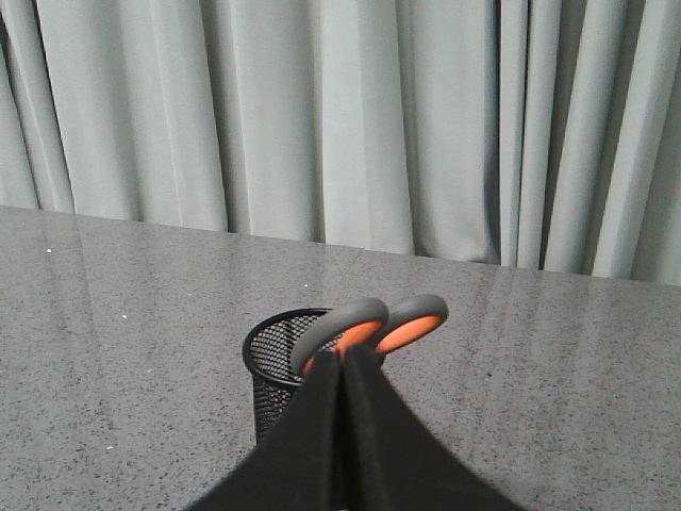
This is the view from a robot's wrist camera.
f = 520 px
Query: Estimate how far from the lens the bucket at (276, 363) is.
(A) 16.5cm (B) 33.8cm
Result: B
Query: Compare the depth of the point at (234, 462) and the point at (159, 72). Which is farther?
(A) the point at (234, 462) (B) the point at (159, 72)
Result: B
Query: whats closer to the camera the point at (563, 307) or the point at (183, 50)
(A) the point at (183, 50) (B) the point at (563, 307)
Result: B
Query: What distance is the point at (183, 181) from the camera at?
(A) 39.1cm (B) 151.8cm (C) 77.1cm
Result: C
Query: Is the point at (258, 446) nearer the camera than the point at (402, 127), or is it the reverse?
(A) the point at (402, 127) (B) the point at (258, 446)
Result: B
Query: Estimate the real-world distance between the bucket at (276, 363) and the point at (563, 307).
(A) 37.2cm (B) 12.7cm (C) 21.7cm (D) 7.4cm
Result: A
